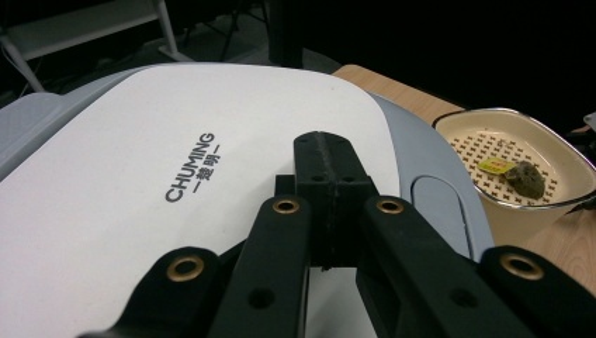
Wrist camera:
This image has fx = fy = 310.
Depth estimate for point 471,137, please. (in meters) Digits only.
Answer: 0.369
camera to point 14,65 distance pls
(in meters) Digits only.
Answer: 1.409
Is point 235,83 in excess of 0.32 metres from the lens?
Answer: no
Quick one: depth of point 82,162 in meters? Digits only.
Answer: 0.121
Tell me the depth offset from point 162,152 to point 533,224. (in meters) Digits only.
Answer: 0.168
need distance point 162,152 to point 235,83
(in meters) Digits only.
Answer: 0.058
what is distance of point 331,303 to the camera
(in meters) Digits only.
Answer: 0.087
